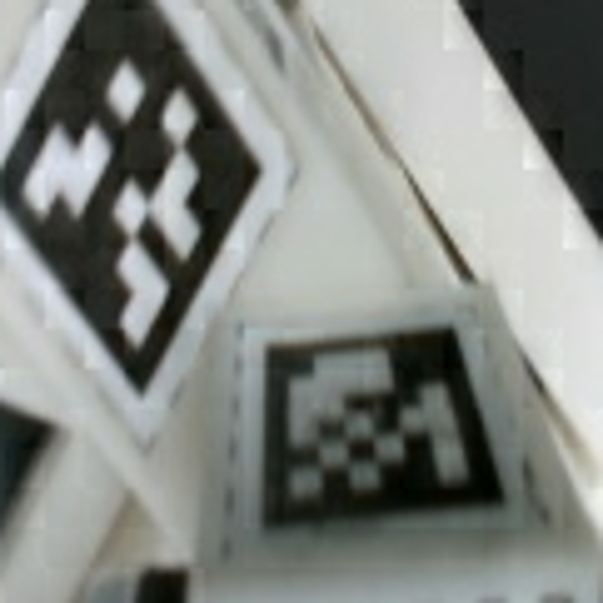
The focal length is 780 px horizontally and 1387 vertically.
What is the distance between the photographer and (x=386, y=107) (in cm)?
15.6

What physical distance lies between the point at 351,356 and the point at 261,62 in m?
0.020

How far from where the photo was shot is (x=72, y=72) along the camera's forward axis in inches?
3.18

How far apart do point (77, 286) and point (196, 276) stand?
1.3 centimetres

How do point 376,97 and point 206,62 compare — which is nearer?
point 206,62

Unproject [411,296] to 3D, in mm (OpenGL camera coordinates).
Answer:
(12, 0, -85)

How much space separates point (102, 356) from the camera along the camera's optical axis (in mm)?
87

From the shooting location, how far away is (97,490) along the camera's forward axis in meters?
0.098

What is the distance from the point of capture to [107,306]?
86 millimetres

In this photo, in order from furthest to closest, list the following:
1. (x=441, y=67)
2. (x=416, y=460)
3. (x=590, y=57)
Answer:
(x=590, y=57)
(x=441, y=67)
(x=416, y=460)

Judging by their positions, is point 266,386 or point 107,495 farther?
point 107,495

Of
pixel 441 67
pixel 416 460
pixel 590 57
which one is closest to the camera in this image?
pixel 416 460

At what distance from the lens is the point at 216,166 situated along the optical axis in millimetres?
84

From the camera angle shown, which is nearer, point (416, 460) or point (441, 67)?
point (416, 460)

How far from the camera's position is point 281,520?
0.063 meters

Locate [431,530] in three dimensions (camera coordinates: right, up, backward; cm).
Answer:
(1.0, -1.0, -6.2)

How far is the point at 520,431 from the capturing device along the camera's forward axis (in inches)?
2.75

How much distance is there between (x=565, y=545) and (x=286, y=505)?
22 mm

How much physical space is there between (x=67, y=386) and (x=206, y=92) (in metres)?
0.024

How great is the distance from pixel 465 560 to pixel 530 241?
11.1 centimetres

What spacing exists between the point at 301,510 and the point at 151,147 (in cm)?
3.1

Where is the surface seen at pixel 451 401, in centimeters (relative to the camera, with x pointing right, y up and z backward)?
(1.4, -0.5, -7.2)

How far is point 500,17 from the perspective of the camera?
18.4 centimetres
